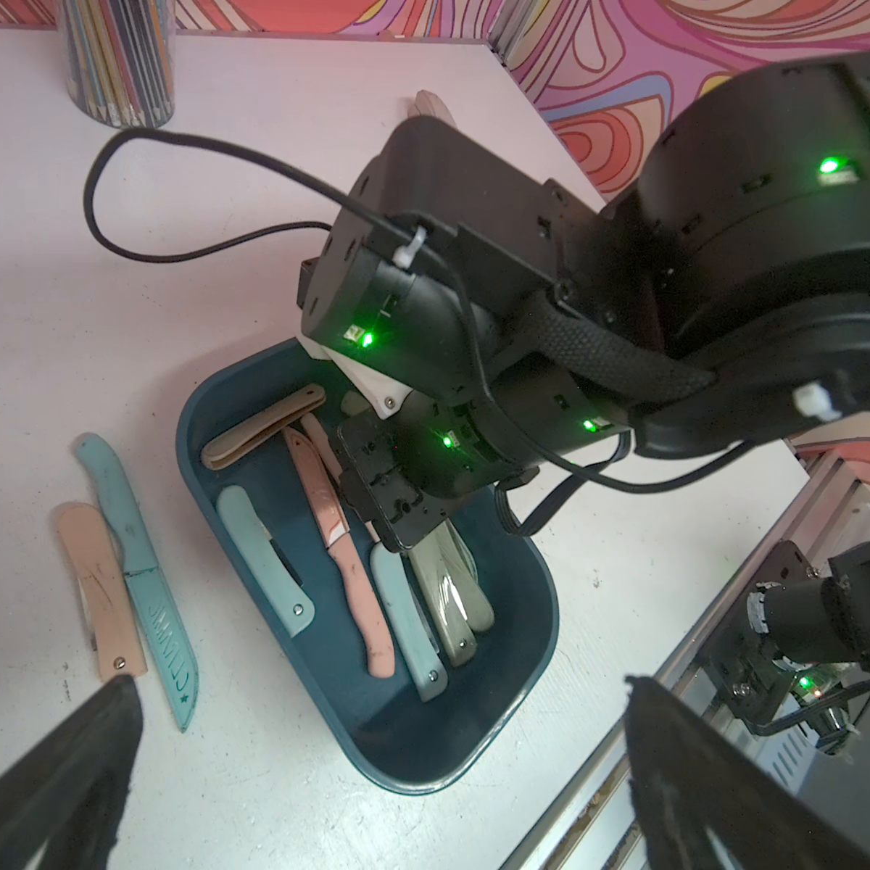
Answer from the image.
Prompt: Can you confirm the blue-green knife seen at (130, 543) lies to the right of the end effector?
a: No
b: Yes
Response: a

Prompt: How far away is the dark teal plastic tub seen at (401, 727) from the hand's fingertips?
a: 16.9in
b: 9.0in
Response: b

Prompt: Teleop check — nudging the hand 20in forward, would it still be short of the mint folded knife seen at (267, 560)?
a: No
b: Yes
Response: a

Prompt: Hey, is the peach folded knife seen at (267, 425) within 4in of your fingertips right now?
a: Yes
b: No
Response: b

Prompt: What's the depth of the blue-green knife seen at (130, 543) in this frame?
a: 5.3in
b: 1.2in
c: 11.0in
d: 2.5in
Response: c

Prompt: need to line the fingers up with the mint folded knife seen at (267, 560), which way, left or right?
a: left
b: right
Response: a

